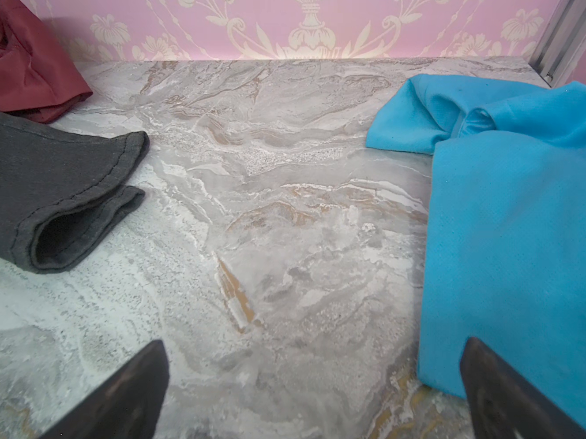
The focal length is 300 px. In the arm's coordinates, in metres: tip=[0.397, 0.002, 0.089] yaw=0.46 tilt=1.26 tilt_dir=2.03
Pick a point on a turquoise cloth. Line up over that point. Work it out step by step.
Turquoise cloth: at (550, 226)
Going straight down, the gripper lands at: (311, 410)
Error right in the picture ≈ 0.119 m
Error up in the picture ≈ 0.058 m
Picture right, in the arm's axes = (cos(yaw), sin(yaw)) = (cos(0.46), sin(0.46)) = (0.896, 0.444)
Picture up, in the arm's axes = (-sin(yaw), cos(yaw)) = (-0.444, 0.896)
Move = error right * picture right + error up * picture up = 0.119 * (0.896, 0.444) + 0.058 * (-0.444, 0.896) = (0.081, 0.105) m
Target = tip + move = (0.397, 0.002) + (0.081, 0.105) = (0.478, 0.107) m
Distance to move = sqrt(0.081^2 + 0.105^2) = 0.133 m
Lined up before the move (within 0.02 m)? 0.133 >= 0.02, so no
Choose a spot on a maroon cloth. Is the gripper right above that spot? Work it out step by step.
Maroon cloth: at (18, 56)
Going straight down, the gripper lands at: (311, 410)
Error right in the picture ≈ -0.317 m
Error up in the picture ≈ 0.298 m
Picture right, in the arm's axes = (cos(yaw), sin(yaw)) = (cos(0.46), sin(0.46)) = (0.896, 0.444)
Picture up, in the arm's axes = (-sin(yaw), cos(yaw)) = (-0.444, 0.896)
Move = error right * picture right + error up * picture up = -0.317 * (0.896, 0.444) + 0.298 * (-0.444, 0.896) = (-0.416, 0.126) m
Target = tip + move = (0.397, 0.002) + (-0.416, 0.126) = (-0.019, 0.128) m
Distance to move = sqrt((-0.416)^2 + 0.126^2) = 0.435 m
Lined up (within 0.02 m)? 0.435 >= 0.02, so no
